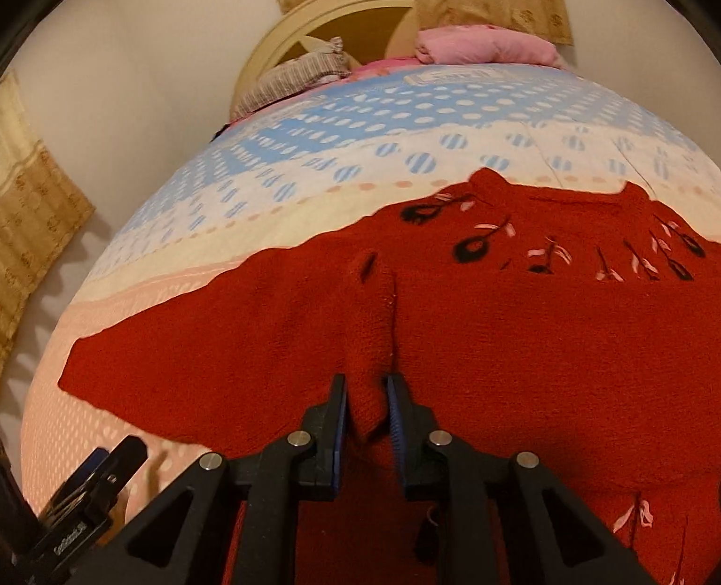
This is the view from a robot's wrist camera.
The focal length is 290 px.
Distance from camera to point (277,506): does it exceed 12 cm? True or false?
false
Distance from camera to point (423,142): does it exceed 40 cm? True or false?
false
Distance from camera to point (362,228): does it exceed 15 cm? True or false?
true
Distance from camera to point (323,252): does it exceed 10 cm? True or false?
true
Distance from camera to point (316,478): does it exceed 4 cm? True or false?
true
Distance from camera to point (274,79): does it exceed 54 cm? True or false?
true
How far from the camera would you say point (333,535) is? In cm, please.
8.3 cm
